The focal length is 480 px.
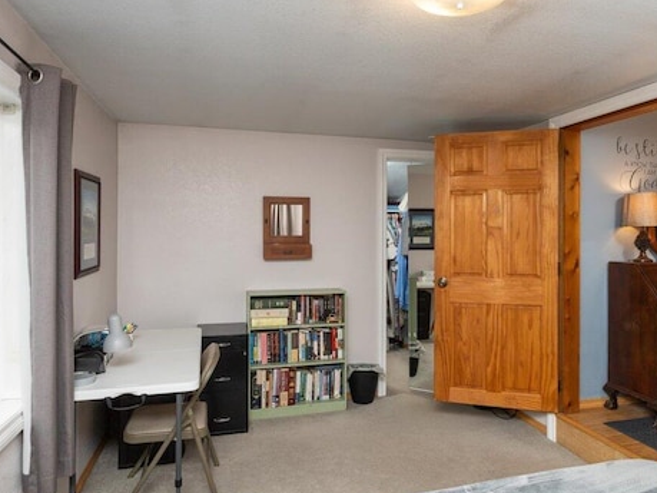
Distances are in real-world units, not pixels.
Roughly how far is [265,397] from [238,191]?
64.9 inches

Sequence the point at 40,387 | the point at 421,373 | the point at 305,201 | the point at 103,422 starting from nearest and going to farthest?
the point at 40,387
the point at 103,422
the point at 305,201
the point at 421,373

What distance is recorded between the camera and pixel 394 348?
5.84 metres

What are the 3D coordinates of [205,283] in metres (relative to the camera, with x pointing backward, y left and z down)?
(-3.90, 0.98, 0.29)

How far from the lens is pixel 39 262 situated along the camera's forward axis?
1.85 metres

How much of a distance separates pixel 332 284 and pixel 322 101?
1.69 metres

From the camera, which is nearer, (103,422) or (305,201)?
(103,422)

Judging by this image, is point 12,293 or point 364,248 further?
point 364,248

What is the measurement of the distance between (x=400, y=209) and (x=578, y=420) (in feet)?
12.8

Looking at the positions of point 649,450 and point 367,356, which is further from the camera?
point 367,356

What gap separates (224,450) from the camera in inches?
127

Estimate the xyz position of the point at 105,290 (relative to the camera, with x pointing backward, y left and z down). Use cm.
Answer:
(-337, 152, 30)

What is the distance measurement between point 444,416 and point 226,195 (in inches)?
96.8

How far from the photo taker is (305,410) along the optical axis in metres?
3.83

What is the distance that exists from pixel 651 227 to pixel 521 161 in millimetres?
1146

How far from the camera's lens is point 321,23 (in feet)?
6.13

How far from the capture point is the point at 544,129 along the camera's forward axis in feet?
10.8

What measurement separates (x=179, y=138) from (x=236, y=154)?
45 cm

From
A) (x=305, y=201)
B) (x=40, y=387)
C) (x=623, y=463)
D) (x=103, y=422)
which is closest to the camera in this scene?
(x=623, y=463)

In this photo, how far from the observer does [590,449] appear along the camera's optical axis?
9.73 ft

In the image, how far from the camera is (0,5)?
1.72 meters

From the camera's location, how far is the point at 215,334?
3.50m

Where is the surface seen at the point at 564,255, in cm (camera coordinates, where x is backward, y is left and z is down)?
(-328, -167, 7)
